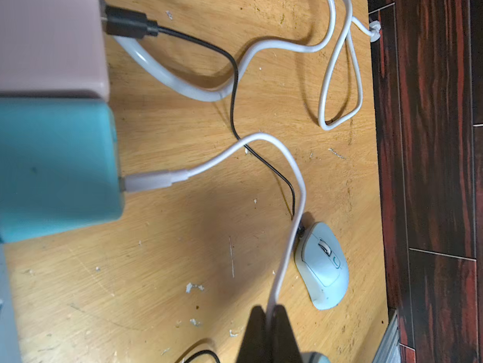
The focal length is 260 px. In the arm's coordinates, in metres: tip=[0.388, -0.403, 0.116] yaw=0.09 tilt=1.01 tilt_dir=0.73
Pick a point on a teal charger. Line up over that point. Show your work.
Teal charger: at (21, 158)
Where the gripper would land: (132, 266)
Offset right in the picture: about -0.061 m
Offset up in the picture: about 0.053 m
Picture right, in the arm's axes = (cos(yaw), sin(yaw)) = (cos(0.09), sin(0.09)) = (0.996, 0.090)
Picture up, in the arm's axes = (-sin(yaw), cos(yaw)) = (-0.090, 0.996)
Move = offset right * picture right + offset up * picture up = -0.061 * (0.996, 0.090) + 0.053 * (-0.090, 0.996) = (-0.066, 0.047) m
Target = tip + move = (0.388, -0.403) + (-0.066, 0.047) = (0.322, -0.356) m
Distance to move = sqrt((-0.066)^2 + 0.047^2) = 0.081 m
Lined up before moving (within 0.02 m)? 0.081 >= 0.02, so no
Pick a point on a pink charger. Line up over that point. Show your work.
Pink charger: at (3, 12)
Where the gripper would land: (132, 266)
Offset right in the picture: about -0.066 m
Offset up in the picture: about 0.092 m
Picture right, in the arm's axes = (cos(yaw), sin(yaw)) = (cos(0.09), sin(0.09)) = (0.996, 0.090)
Picture up, in the arm's axes = (-sin(yaw), cos(yaw)) = (-0.090, 0.996)
Move = offset right * picture right + offset up * picture up = -0.066 * (0.996, 0.090) + 0.092 * (-0.090, 0.996) = (-0.074, 0.086) m
Target = tip + move = (0.388, -0.403) + (-0.074, 0.086) = (0.314, -0.317) m
Distance to move = sqrt((-0.074)^2 + 0.086^2) = 0.113 m
Lined up before moving (within 0.02 m)? 0.113 >= 0.02, so no
